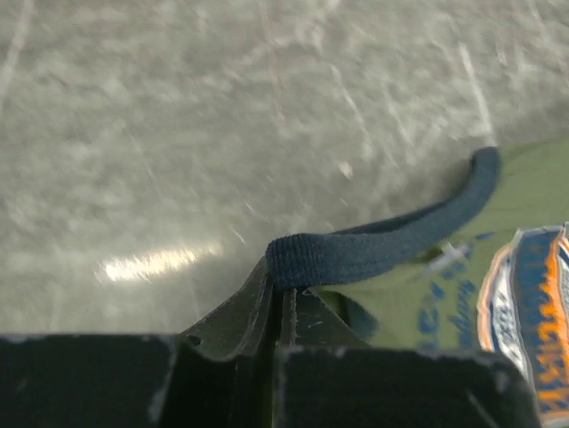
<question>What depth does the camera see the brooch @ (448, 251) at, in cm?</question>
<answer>31.4</answer>
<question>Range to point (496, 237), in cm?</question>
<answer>33.3</answer>
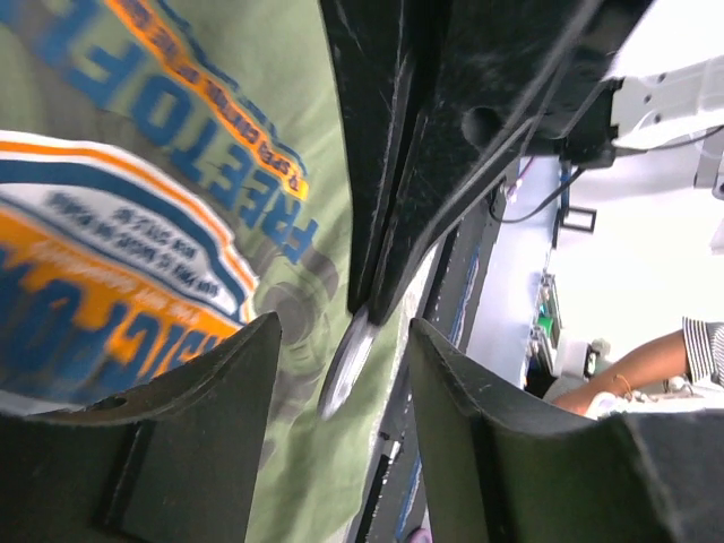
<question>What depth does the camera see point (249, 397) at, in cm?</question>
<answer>11.2</answer>
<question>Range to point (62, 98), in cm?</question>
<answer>13.7</answer>
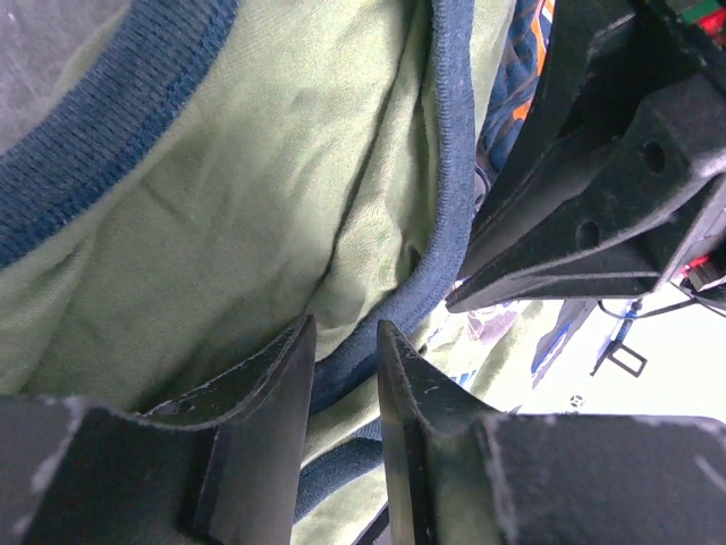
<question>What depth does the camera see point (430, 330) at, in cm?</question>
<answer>19.5</answer>
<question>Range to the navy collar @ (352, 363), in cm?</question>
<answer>16.3</answer>
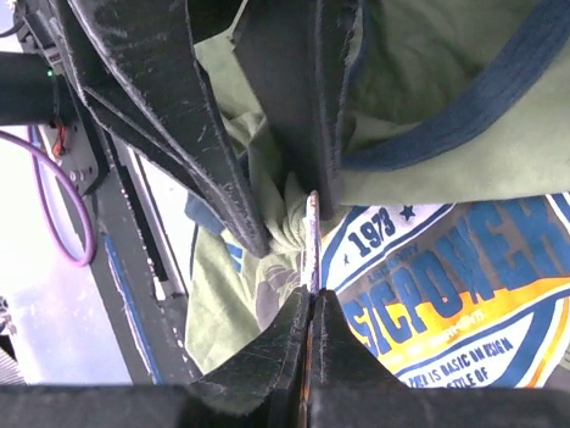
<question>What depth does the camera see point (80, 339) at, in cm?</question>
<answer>56.8</answer>
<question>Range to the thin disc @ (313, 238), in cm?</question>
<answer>14.7</answer>
